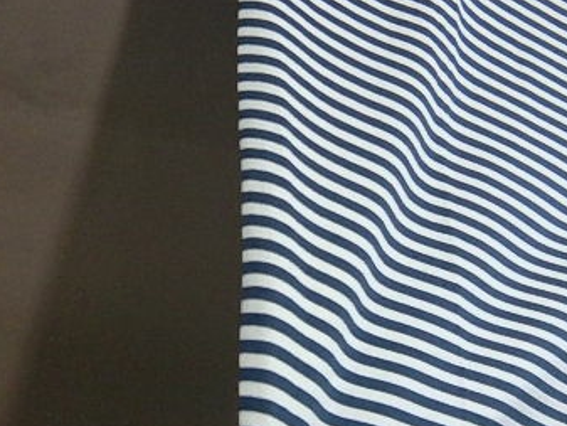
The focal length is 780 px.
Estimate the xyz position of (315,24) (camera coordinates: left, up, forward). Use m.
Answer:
(-0.010, 0.061, 0.259)

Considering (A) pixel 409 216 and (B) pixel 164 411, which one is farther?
(B) pixel 164 411

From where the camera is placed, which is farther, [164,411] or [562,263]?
[164,411]

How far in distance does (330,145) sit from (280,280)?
0.053m

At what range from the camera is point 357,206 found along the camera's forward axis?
0.243 m

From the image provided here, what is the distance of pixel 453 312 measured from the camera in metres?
0.259

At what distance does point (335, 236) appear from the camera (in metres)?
0.234

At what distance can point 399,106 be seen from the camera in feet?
0.865

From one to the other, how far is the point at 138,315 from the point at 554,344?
0.524 feet

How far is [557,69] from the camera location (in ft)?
1.050

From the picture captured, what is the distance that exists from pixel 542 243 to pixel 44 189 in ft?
0.632

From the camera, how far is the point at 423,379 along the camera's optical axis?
0.795 feet

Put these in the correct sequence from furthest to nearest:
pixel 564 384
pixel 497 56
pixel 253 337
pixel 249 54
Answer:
1. pixel 497 56
2. pixel 564 384
3. pixel 249 54
4. pixel 253 337

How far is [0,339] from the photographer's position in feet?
1.030

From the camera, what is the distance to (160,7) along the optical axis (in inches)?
12.66

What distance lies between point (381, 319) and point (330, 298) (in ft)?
0.089

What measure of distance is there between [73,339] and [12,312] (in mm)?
28

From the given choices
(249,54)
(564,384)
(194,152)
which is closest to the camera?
(249,54)

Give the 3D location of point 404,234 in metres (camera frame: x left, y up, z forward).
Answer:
(-0.039, -0.007, 0.257)

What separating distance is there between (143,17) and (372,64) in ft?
0.357

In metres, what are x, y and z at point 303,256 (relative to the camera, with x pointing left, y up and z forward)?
(-0.006, -0.012, 0.221)

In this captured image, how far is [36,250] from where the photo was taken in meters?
0.315
